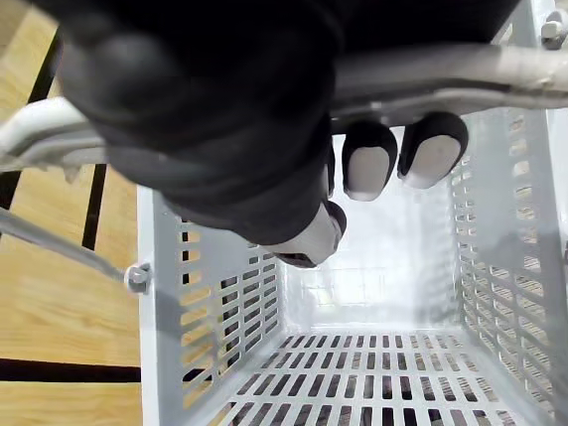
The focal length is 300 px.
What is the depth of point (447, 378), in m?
0.258
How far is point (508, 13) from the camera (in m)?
0.064
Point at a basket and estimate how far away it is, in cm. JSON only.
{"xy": [449, 312], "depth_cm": 35.5}
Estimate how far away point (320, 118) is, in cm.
6.3
